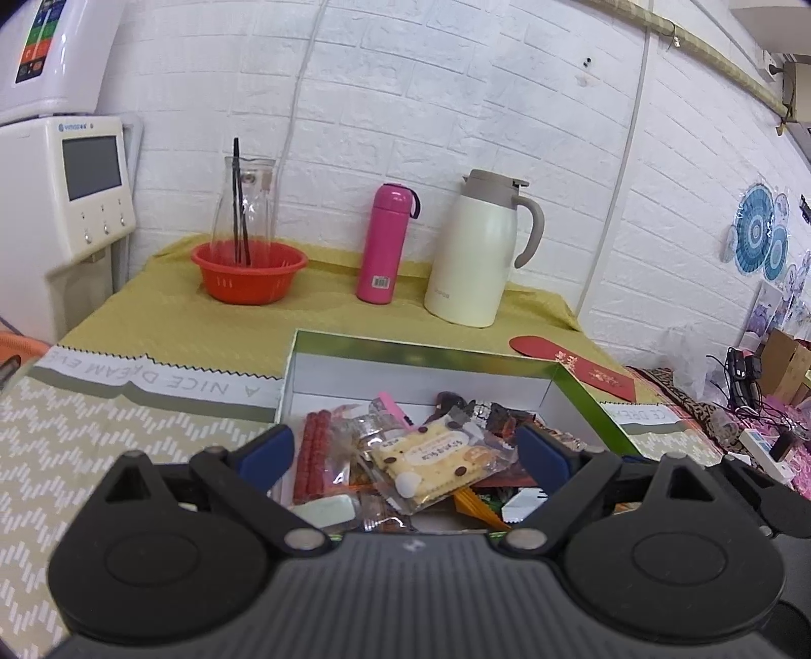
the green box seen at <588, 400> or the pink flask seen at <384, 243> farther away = pink flask
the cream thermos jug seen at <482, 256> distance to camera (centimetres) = 60
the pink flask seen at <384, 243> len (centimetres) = 20
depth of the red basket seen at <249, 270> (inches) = 18
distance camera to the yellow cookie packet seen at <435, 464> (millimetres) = 232
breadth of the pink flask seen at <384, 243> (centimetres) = 6
